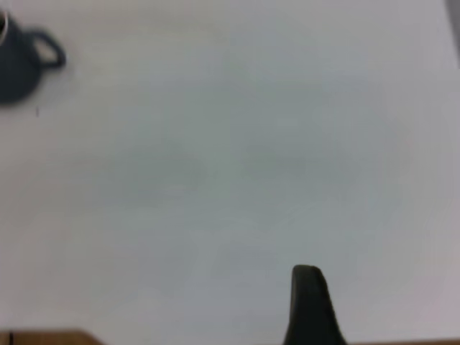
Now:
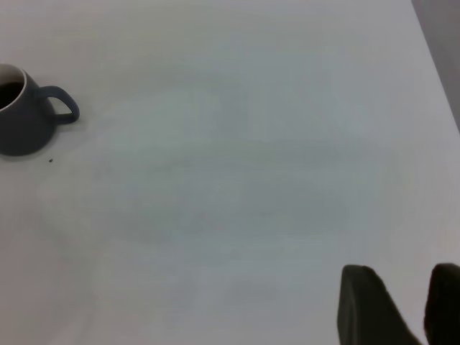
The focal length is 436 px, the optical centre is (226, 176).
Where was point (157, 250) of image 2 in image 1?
[148, 208]
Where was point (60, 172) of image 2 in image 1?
[47, 123]
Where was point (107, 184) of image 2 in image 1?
[96, 137]
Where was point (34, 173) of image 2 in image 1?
[19, 123]
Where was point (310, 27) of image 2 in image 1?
out of view
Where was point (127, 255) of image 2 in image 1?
[118, 212]
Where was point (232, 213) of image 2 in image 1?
[227, 171]
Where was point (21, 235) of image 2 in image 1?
[8, 188]
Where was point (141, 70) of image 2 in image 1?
[133, 13]
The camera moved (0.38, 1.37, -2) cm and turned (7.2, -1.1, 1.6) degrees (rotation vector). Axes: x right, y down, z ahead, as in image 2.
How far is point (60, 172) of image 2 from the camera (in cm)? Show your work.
Match in image 1: (47, 123)
Lens distortion: small
Corrected for the turn = (47, 123) rotated by (-7.2, 1.1, -1.6) degrees = (57, 183)
Disparity in y = 183 − 172 = 11 px
Pixels from centre = 183 − 176 = 7 px
Depth = (focal length × move down − pixels from centre × move ahead) ÷ disparity = (436 × 1.37 − 7 × (-2)) ÷ 11 = (597.32 − (-14)) ÷ 11 = 611.32 ÷ 11 = 55.6 cm
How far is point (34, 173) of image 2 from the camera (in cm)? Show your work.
Match in image 1: (19, 123)
Lens distortion: small
Corrected for the turn = (19, 123) rotated by (-7.2, 1.1, -1.6) degrees = (30, 184)
Disparity in y = 184 − 173 = 11 px
Pixels from centre = 184 − 176 = 8 px
Depth = (focal length × move down − pixels from centre × move ahead) ÷ disparity = (436 × 1.37 − 8 × (-2)) ÷ 11 = (597.32 − (-16)) ÷ 11 = 613.32 ÷ 11 = 55.8 cm
